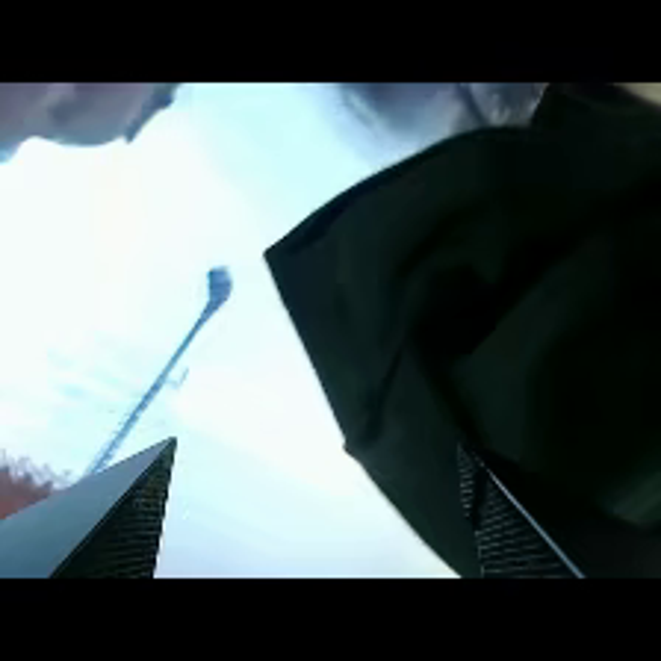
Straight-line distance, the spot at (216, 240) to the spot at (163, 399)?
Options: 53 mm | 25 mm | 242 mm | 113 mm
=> 53 mm
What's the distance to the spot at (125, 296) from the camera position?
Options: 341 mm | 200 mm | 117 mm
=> 200 mm
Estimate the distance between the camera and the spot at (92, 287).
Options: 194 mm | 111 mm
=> 194 mm
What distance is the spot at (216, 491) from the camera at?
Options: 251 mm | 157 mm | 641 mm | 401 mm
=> 251 mm
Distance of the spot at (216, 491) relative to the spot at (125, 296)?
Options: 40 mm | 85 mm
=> 85 mm
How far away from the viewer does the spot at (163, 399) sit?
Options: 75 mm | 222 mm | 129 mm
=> 222 mm
